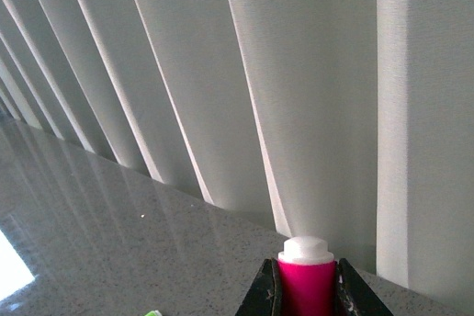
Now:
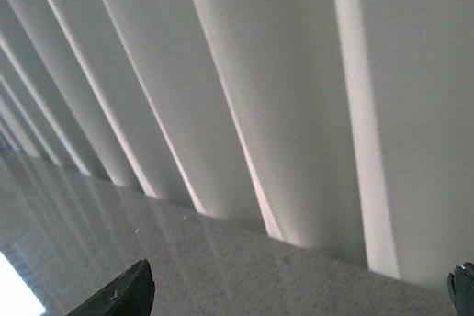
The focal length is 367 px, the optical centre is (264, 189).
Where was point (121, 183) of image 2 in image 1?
[127, 164]
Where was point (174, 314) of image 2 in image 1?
[181, 306]
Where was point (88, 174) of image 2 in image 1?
[92, 152]
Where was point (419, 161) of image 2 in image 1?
[444, 178]
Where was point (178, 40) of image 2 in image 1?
[202, 29]
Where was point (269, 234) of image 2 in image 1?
[278, 231]
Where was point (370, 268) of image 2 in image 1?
[378, 273]
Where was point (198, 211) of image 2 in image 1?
[206, 201]
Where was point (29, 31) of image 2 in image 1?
[43, 2]
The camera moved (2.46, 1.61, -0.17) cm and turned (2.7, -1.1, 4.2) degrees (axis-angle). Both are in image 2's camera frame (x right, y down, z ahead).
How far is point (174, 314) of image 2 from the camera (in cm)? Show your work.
In image 1: (181, 306)
Lens distortion: small
Without the rotation = (181, 306) rotated by (-2.7, 1.1, -4.2) degrees = (197, 330)
Parallax in x = 197 - 174 = 23 px
Pixels from centre = 197 - 264 = -67 px
Depth = (focal length * move right - pixels from centre * move ahead) / parallax = (367 * 2.46 - (-67) * (-0.17)) / 23 = (902.82 - 11.39) / 23 = 891.43 / 23 = 38.8 cm
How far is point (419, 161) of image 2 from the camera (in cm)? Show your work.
In image 1: (444, 178)
Lens distortion: small
Without the rotation = (444, 178) rotated by (-2.7, 1.1, -4.2) degrees = (452, 182)
Parallax in x = 452 - 419 = 33 px
Pixels from centre = 452 - 264 = 188 px
Depth = (focal length * move right - pixels from centre * move ahead) / parallax = (367 * 2.46 - 188 * (-0.17)) / 33 = (902.82 - (-31.96)) / 33 = 934.78 / 33 = 28.3 cm
